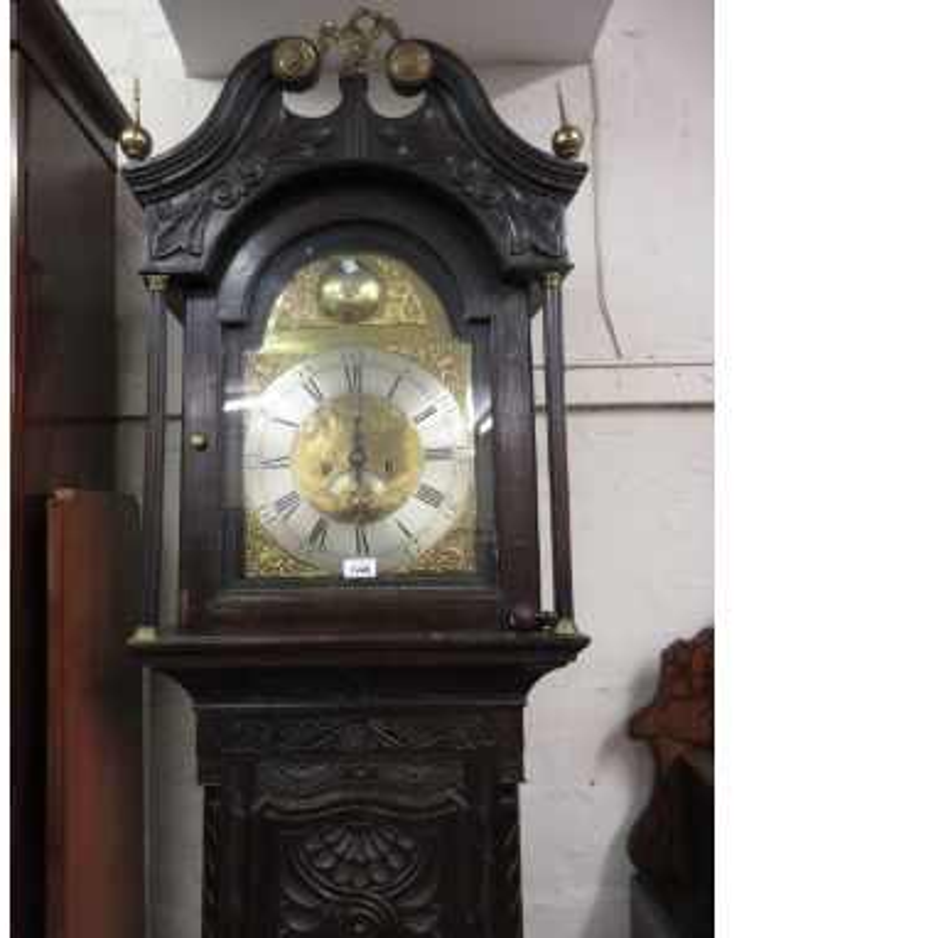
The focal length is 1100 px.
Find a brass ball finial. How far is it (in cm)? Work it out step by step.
Position in the image: (136, 131)
Endpoints: (136, 79), (136, 158)
Size in pixels = 158 - 79 = 79 px
Real size ~ 10.3 cm
Depth = focal length * real size / size in pixels = 1100 * 10.3 / 79 = 143.4 cm
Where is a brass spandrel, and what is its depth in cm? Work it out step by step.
Position in the image: (271, 556)
Endpoints: (244, 536), (315, 578)
Size in pixels = sqrt((315 - 244)**2 + (578 - 536)**2) = 82 px
Real size ~ 10.9 cm
Depth = focal length * real size / size in pixels = 1100 * 10.9 / 82 = 146.2 cm
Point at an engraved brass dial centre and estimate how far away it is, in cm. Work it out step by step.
Position in the image: (357, 460)
Endpoints: (293, 467), (421, 450)
Size in pixels = sqrt((421 - 293)**2 + (467 - 450)**2) = 129 px
Real size ~ 17.1 cm
Depth = focal length * real size / size in pixels = 1100 * 17.1 / 129 = 145.8 cm
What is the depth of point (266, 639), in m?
1.385
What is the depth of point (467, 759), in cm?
143.6
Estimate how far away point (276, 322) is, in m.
1.478
